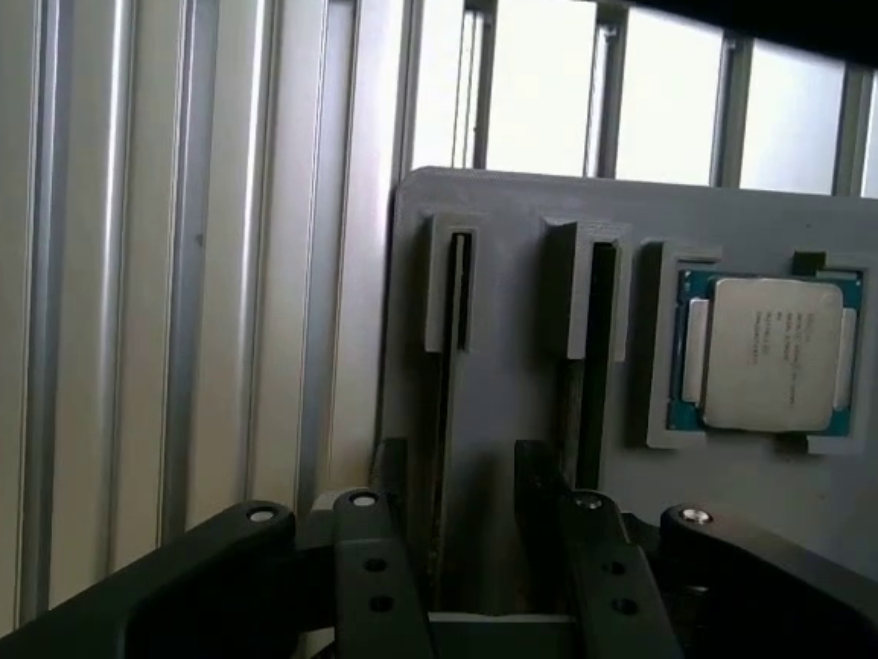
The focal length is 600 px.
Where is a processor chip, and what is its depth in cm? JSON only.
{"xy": [773, 340], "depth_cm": 16.4}
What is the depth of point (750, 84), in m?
0.184
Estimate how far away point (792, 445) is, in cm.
18.1
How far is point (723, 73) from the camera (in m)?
0.185
